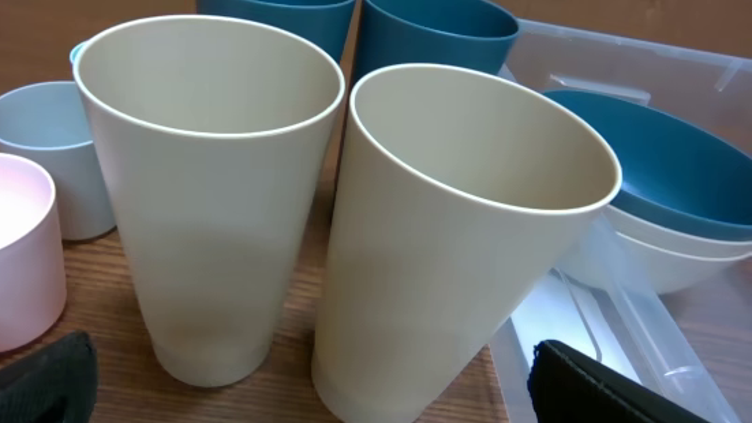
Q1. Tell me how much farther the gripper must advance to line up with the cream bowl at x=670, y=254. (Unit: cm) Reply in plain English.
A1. The along-axis distance from the fingertips to the cream bowl at x=670, y=254 works out to 15.0 centimetres.

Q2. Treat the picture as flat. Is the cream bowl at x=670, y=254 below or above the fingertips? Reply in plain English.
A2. The cream bowl at x=670, y=254 appears above the fingertips in the picture.

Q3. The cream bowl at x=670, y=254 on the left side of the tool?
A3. nope

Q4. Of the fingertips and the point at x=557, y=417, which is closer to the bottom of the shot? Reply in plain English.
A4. The point at x=557, y=417 is closer to the bottom edge than the fingertips.

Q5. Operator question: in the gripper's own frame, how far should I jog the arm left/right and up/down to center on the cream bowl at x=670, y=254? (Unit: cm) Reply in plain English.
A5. The sideways and vertical offset from the gripper's axis to the cream bowl at x=670, y=254 is 21.2 centimetres right and 7.4 centimetres down.

